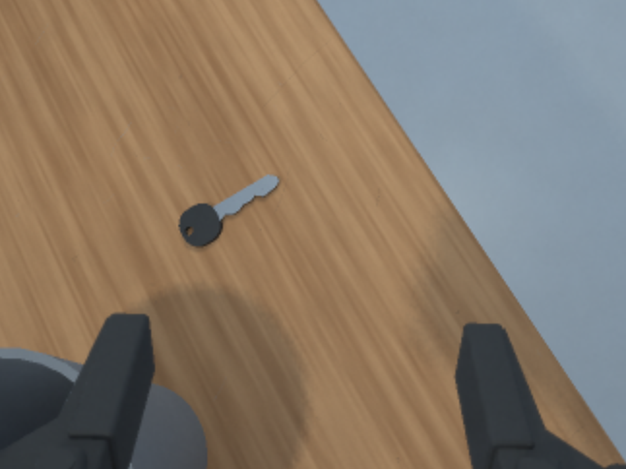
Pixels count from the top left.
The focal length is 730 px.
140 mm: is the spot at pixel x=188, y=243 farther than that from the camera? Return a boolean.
true
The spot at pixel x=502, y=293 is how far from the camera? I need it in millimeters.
310 mm
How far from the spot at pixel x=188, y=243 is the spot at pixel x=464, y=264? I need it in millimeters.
122 mm
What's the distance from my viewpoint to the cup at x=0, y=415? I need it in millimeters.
276 mm
